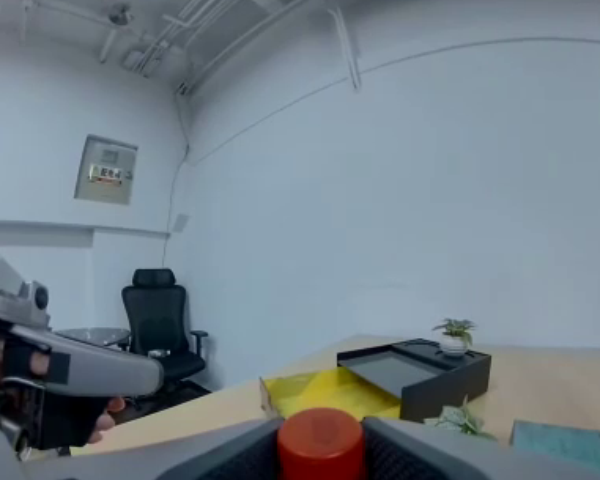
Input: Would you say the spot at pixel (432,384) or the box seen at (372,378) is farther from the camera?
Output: The box seen at (372,378).
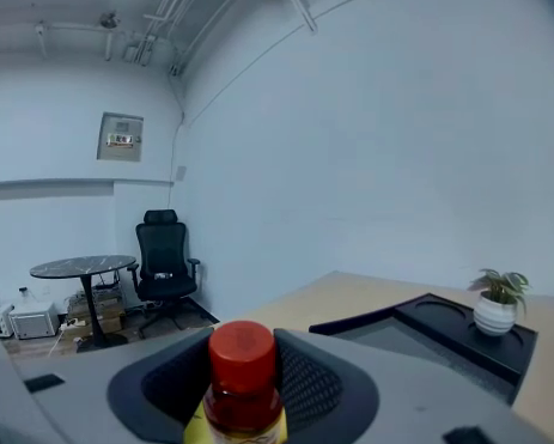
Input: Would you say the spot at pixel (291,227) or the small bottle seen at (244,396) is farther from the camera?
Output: The spot at pixel (291,227).
